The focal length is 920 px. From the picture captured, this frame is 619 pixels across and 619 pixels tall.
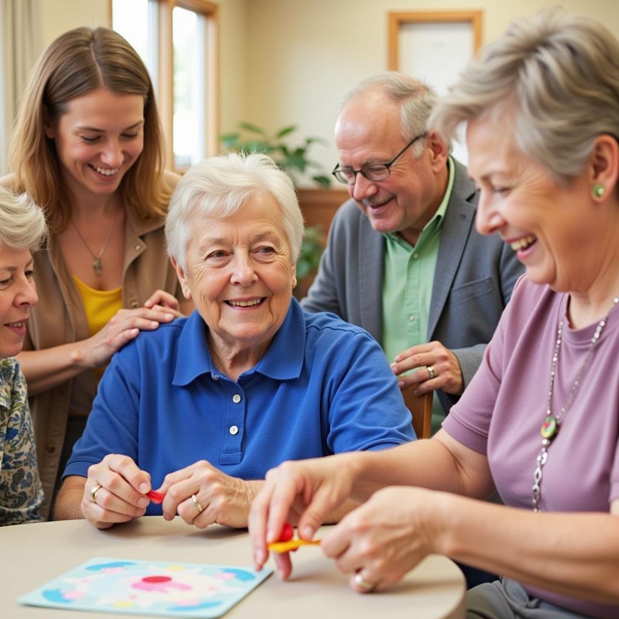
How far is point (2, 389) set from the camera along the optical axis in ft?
6.91

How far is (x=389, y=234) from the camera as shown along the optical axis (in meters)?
2.96

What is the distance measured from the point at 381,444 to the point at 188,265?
62 centimetres

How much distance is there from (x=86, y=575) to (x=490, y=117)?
3.10ft

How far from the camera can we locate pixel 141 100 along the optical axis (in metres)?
2.71

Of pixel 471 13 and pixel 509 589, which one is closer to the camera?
pixel 509 589

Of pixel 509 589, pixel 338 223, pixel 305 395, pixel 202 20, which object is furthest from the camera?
pixel 202 20

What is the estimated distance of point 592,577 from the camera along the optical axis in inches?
49.9

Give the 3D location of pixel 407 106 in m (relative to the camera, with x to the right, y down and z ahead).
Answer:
(0.30, -0.63, 2.85)

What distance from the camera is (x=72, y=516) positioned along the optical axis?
6.24 ft

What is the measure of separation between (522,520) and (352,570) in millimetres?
255

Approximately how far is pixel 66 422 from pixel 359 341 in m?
1.06

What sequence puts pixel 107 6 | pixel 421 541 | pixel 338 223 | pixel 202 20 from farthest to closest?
pixel 202 20 > pixel 107 6 > pixel 338 223 > pixel 421 541

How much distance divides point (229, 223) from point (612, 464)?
3.31ft

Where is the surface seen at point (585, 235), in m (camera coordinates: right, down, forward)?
(0.41, -0.11, 1.38)

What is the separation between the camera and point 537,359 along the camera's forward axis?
1598 millimetres

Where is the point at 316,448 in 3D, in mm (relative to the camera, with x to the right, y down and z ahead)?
(15, 297, 1970)

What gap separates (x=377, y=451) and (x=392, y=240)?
1470 millimetres

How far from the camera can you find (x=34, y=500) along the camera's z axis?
2148mm

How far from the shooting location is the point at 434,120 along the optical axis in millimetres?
1459

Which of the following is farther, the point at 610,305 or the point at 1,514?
the point at 1,514

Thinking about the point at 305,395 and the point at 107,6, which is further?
the point at 107,6

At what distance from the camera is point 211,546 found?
161cm
